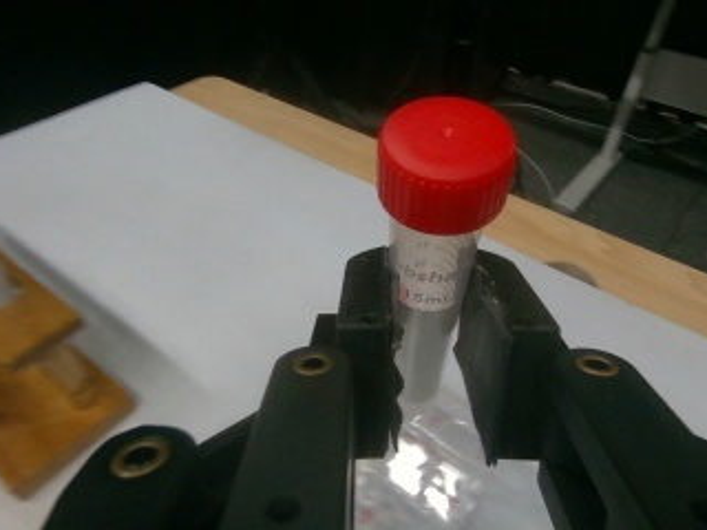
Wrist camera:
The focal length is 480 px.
[INFO] pixel column 78, row 34 camera range: 96 cm
[INFO] point-to-point distance pixel column 409, row 297–pixel column 250, row 168: 42 cm
[INFO] lens-to-pixel column 226, row 173 distance: 47 cm
[INFO] distance from camera to pixel column 250, row 168: 47 cm
[INFO] pixel column 12, row 475 observed depth: 25 cm
[INFO] closer to viewer pixel column 409, row 297 vs pixel column 266, row 168: pixel column 409, row 297
[INFO] pixel column 705, row 186 camera depth: 150 cm
